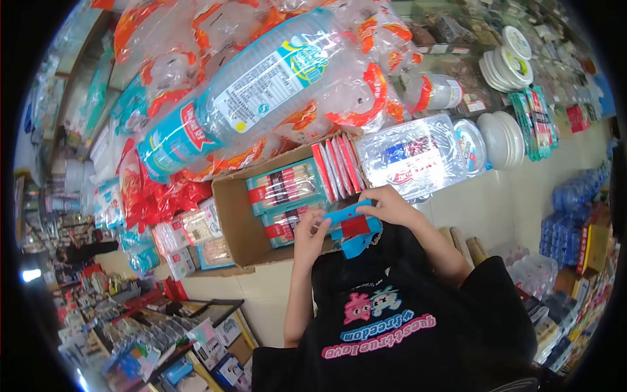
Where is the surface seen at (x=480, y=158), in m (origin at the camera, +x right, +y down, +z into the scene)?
(0.575, -0.120, 0.543)

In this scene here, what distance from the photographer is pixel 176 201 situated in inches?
20.59

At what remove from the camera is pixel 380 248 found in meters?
0.436

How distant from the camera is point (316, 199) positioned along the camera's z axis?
650mm

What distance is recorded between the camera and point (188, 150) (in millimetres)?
275

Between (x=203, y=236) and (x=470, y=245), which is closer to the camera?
(x=203, y=236)

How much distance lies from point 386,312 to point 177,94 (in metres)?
0.547

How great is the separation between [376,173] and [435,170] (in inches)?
6.39

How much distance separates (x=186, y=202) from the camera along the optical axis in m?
0.545

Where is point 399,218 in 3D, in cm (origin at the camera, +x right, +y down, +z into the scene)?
(14.2, 4.6, 33.7)

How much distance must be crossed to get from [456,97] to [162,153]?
77.7 cm

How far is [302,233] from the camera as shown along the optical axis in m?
0.365

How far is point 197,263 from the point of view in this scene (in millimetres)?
688

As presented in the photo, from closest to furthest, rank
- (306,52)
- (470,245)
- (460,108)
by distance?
(306,52) < (460,108) < (470,245)

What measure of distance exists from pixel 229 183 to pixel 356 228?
0.402 m

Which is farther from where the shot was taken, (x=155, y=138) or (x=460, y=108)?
(x=460, y=108)

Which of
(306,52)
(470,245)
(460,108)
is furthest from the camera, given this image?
(470,245)

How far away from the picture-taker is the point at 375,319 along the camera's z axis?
24.1 centimetres

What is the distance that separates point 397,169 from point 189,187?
581mm

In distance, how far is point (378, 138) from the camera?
1.558ft

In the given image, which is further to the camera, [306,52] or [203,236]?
[203,236]

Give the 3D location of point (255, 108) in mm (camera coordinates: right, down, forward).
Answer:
(-81, -105, 228)

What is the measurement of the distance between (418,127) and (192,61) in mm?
522
